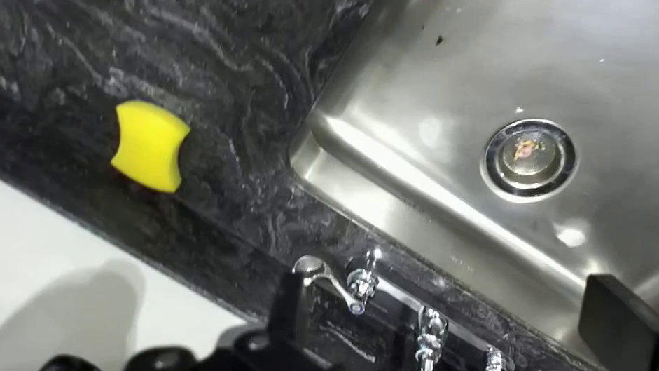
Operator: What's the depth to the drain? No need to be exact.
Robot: ~66cm
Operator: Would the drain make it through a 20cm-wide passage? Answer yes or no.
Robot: yes
